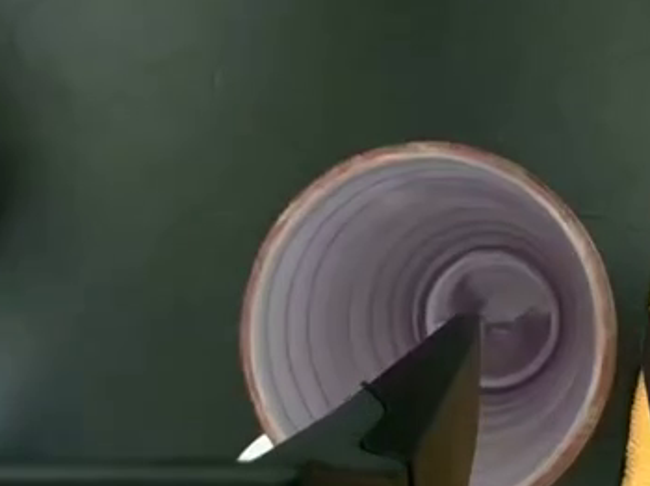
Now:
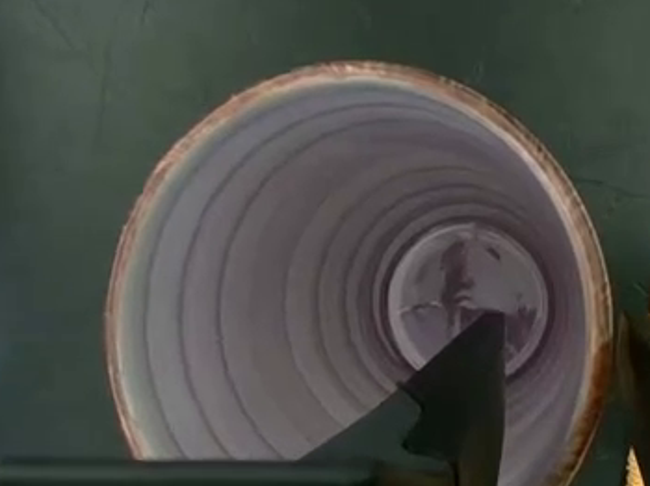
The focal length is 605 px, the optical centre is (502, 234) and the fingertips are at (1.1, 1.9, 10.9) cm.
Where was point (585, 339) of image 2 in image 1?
[594, 347]
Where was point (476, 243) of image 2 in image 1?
[500, 266]
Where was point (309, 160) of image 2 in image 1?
[379, 215]
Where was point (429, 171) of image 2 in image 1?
[464, 212]
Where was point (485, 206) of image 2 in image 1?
[508, 238]
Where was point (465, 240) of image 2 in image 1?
[491, 266]
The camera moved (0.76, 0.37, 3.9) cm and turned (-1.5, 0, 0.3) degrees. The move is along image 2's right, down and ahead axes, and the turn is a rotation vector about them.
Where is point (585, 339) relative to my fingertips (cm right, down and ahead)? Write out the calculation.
Same point in image 1: (594, 347)
Lens distortion: small
Without the rotation = (594, 347) rotated by (1.5, 0, -0.3) degrees = (594, 330)
Parallax in x = 594 - 585 = 9 px, too small to triangulate
Depth by eye ~ 9.3 cm
Right of the camera = (x - centre x) * depth / focal length = (585 - 502) * 9.3 / 605 = 1.3 cm
Down from the camera = (y - centre y) * depth / focal length = (339 - 234) * 9.3 / 605 = 1.6 cm
From the fingertips = (right, down, depth) - fingertips = (1.3, 1.6, 9.3) - (1.1, 1.9, 10.9) = (0.2, -0.3, -1.6) cm
Between the fingers? yes
